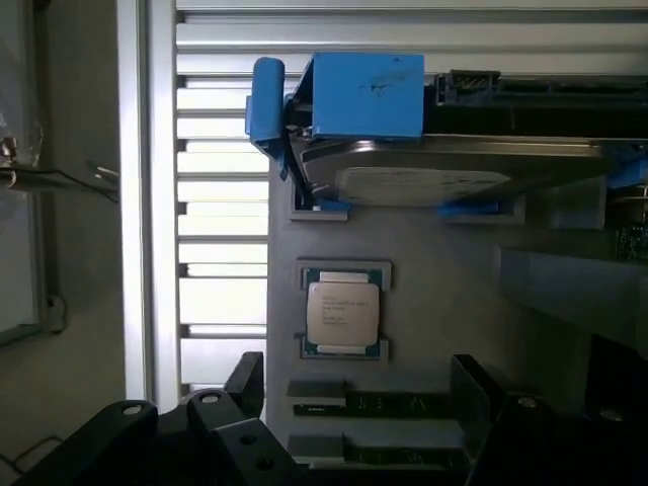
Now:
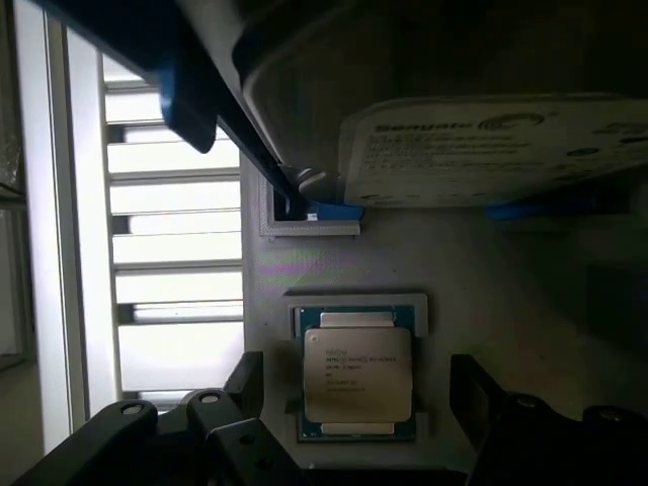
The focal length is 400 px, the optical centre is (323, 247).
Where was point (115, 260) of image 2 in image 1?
[179, 233]
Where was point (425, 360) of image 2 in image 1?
[389, 308]
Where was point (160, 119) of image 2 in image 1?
[214, 136]
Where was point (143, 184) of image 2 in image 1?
[200, 181]
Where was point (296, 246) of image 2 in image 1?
[305, 228]
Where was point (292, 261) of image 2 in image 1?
[302, 238]
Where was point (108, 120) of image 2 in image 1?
[178, 136]
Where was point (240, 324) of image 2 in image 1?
[265, 280]
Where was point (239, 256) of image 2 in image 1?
[266, 233]
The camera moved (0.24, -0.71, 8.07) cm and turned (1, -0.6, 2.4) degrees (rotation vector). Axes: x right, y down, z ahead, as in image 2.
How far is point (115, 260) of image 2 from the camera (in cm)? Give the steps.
In image 1: (179, 233)
Lens distortion: small
Corrected for the turn = (179, 233) rotated by (-1, 0.6, -2.4) degrees = (183, 246)
Parallax in x = 183 - 115 = 68 px
Pixels from centre = 183 - 323 = -140 px
Depth = (focal length * move right - pixels from centre * move ahead) / parallax = (400 * 0.24 - (-140) * 8.07) / 68 = (96 - (-1129.8)) / 68 = 1225.8 / 68 = 18.0 cm
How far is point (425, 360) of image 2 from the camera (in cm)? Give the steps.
In image 1: (389, 308)
Lens distortion: small
Corrected for the turn = (389, 308) rotated by (-1, 0.6, -2.4) degrees = (396, 312)
Parallax in y = 312 - 360 = -48 px
Pixels from centre = 312 - 247 = 65 px
Depth = (focal length * move down - pixels from centre * move ahead) / parallax = (400 * (-0.71) - 65 * 8.07) / (-48) = (-284 - 524.55) / (-48) = -808.55 / (-48) = 16.8 cm
